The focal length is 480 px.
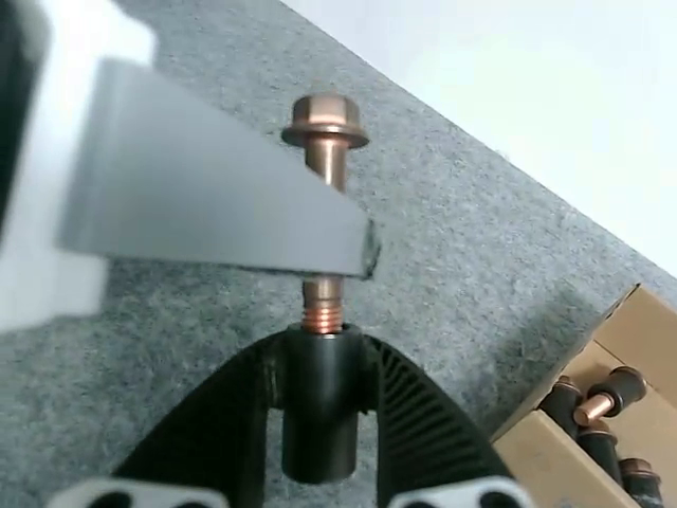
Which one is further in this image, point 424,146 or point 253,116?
point 424,146

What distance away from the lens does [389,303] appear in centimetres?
26.7

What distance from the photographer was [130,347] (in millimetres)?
201

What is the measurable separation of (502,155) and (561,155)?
0.050 m

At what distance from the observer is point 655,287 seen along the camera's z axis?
1.226 ft

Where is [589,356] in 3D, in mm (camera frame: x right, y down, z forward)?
(145, 62, 291)

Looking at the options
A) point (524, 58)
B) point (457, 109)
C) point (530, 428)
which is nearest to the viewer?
point (530, 428)

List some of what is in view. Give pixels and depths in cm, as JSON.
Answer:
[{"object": "black sleeve", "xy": [319, 406], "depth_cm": 11.3}, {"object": "bolt", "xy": [326, 131], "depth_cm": 10.6}]

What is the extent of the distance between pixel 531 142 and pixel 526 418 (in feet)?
0.967

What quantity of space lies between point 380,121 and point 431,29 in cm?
9.6

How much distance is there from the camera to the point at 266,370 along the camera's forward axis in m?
0.110

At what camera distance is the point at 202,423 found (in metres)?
0.089

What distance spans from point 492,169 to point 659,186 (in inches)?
5.04

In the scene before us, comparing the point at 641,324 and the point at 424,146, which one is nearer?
the point at 641,324

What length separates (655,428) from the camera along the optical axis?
26.6 cm

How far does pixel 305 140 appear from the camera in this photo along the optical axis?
11.1cm

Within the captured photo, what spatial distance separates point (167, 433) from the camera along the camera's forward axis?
8.5 cm

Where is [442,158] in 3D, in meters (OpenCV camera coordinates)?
(0.077, -0.082, 0.405)
